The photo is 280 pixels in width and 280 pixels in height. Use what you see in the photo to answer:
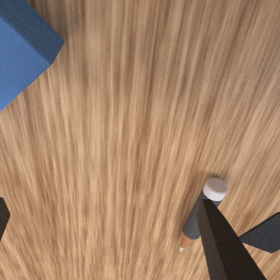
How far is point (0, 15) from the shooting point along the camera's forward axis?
112 mm

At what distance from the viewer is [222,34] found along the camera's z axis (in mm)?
156

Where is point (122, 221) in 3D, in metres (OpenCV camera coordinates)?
(-0.018, 0.086, 0.273)

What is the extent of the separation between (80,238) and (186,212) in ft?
0.40

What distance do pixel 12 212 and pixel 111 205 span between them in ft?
0.33

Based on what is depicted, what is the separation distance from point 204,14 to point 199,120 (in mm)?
74

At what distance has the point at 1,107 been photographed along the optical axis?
14.0cm

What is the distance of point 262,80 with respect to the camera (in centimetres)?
17.6

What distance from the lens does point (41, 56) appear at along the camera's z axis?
0.12 meters

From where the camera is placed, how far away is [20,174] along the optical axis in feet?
0.73

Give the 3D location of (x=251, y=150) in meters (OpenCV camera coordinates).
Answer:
(0.090, 0.009, 0.216)

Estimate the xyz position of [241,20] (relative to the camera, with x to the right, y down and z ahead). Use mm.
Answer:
(58, -69, 151)

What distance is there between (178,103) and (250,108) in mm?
52

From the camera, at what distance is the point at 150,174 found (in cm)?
22.9

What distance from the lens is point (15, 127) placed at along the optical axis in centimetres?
19.2

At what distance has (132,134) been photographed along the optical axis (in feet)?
0.66
